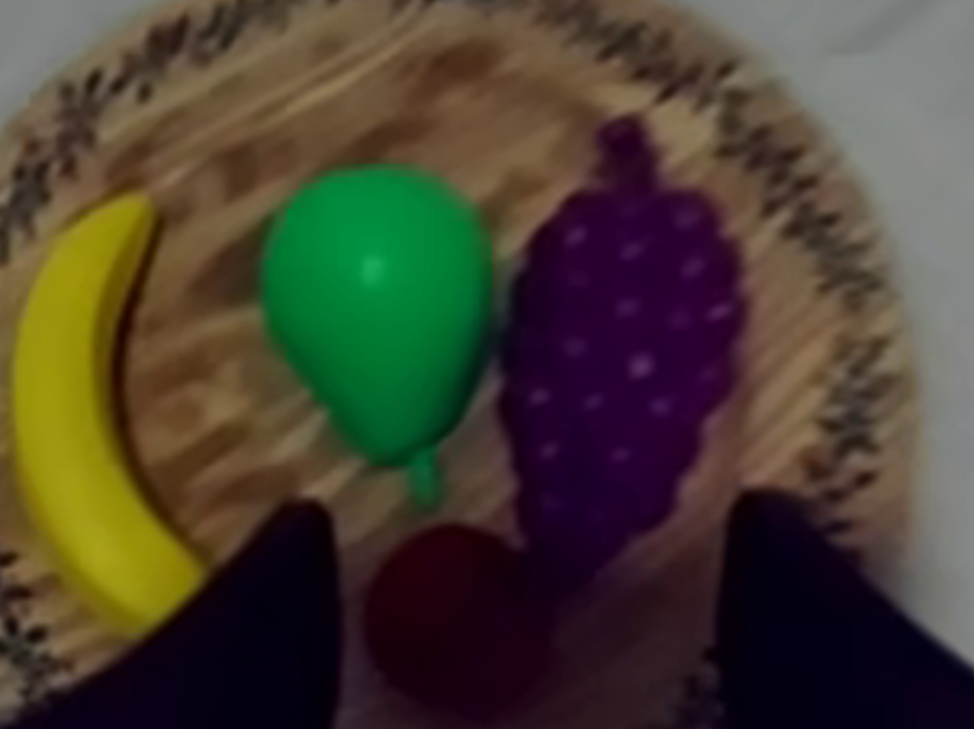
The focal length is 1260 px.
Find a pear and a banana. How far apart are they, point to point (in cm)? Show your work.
Pear: at (380, 303), depth ≈ 31.5 cm
Banana: at (81, 447), depth ≈ 31.2 cm
Gap across the image ≈ 9.1 cm
Depth gap = 31.5 − 31.2 = 0.3 cm
Total distance = √(gap across the image² + depth gap²) = √(9.1² + 0.3²) = 9.1 cm
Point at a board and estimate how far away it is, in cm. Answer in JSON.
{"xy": [204, 78], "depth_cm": 39.5}
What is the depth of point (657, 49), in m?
0.400
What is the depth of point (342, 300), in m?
0.316
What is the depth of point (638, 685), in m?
0.315
